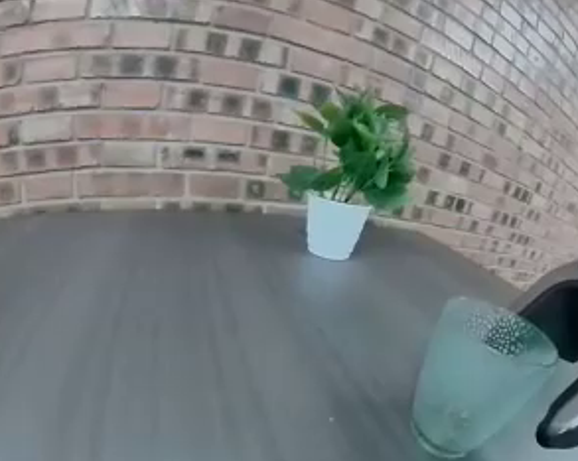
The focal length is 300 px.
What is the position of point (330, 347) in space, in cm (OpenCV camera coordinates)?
(3.7, 10.7, 25.9)

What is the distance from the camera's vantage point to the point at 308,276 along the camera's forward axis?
41.5 centimetres

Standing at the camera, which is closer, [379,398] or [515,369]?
[515,369]

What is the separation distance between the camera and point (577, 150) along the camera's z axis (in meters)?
1.052

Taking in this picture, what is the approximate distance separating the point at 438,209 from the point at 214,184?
679 millimetres

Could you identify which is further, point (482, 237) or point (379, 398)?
point (482, 237)

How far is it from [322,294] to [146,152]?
505 millimetres

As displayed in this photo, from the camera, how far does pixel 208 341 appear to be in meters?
0.249

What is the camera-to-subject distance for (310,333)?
0.278 m

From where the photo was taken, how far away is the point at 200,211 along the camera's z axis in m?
0.689

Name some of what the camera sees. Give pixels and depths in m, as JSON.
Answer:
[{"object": "cup", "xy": [482, 379], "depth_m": 0.117}]

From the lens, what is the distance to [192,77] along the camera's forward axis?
632 mm

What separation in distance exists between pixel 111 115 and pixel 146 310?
0.498 m

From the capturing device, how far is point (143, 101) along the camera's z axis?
24.26 inches

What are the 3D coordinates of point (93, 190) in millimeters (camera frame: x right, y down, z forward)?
(-413, -107, 630)

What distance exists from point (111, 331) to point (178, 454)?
0.483 ft

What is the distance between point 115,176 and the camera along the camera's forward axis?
0.639m

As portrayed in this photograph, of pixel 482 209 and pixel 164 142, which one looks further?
pixel 482 209
